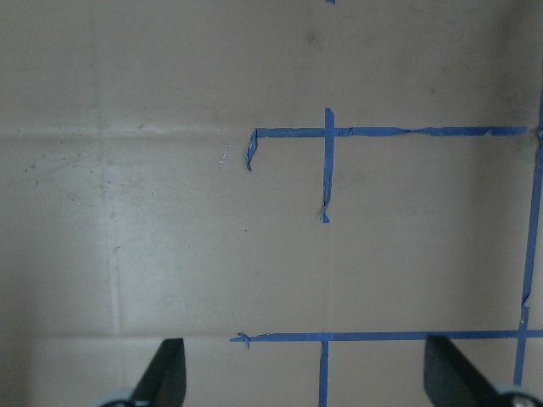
[INFO] the spot at (66, 61) camera depth (m): 0.42
[INFO] estimated 3D distance, the spot at (137, 253) to the spot at (329, 107) (m): 0.28
[INFO] the spot at (47, 103) distance from the spot at (258, 64) (m): 0.23
[INFO] Euclidean distance the spot at (203, 375) to the spot at (226, 13) (m): 0.42
[INFO] the spot at (47, 103) distance from lens (m): 0.43
[INFO] measured depth of the spot at (226, 13) (m): 0.42
